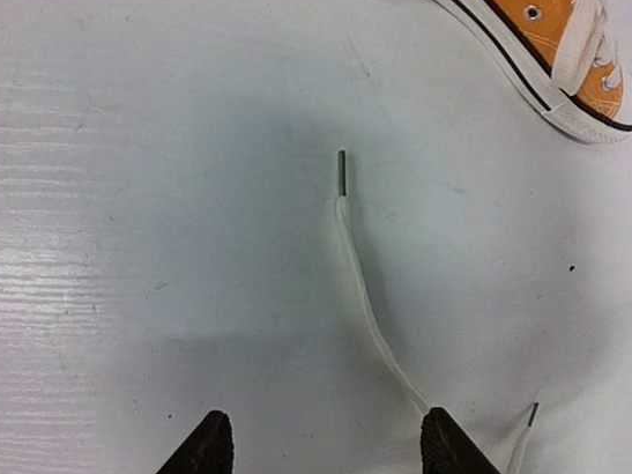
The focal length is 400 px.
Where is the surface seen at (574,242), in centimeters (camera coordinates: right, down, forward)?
(16.7, 0.4, 22.0)

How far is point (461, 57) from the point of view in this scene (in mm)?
177

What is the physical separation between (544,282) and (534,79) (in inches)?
4.55

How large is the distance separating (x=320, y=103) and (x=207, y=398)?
0.383 ft

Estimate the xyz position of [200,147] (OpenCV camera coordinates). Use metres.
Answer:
(-0.039, -0.030, 0.129)

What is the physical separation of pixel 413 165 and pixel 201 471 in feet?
0.45

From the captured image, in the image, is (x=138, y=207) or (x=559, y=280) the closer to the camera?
(x=138, y=207)

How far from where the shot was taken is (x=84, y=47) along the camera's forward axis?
11.0 cm

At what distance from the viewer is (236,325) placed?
0.443ft

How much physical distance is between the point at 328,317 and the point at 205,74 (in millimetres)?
100

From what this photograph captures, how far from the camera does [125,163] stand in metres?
0.12

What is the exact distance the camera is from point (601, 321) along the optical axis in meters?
0.24

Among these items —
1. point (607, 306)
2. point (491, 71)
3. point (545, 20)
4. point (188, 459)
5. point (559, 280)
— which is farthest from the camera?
point (607, 306)

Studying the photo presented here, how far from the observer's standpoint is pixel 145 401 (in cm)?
12.2

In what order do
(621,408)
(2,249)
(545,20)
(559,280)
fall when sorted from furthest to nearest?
(621,408) → (559,280) → (545,20) → (2,249)

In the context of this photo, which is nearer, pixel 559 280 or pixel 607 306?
pixel 559 280

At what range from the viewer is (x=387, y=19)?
159mm

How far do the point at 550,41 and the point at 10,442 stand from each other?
28.1 centimetres

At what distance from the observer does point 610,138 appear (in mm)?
194

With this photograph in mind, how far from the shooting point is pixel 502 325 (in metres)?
0.19

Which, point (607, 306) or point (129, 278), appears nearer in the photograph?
point (129, 278)

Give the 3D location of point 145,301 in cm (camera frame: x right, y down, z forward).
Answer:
(-5.6, 2.1, 12.2)

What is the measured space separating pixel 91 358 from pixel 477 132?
0.19 metres
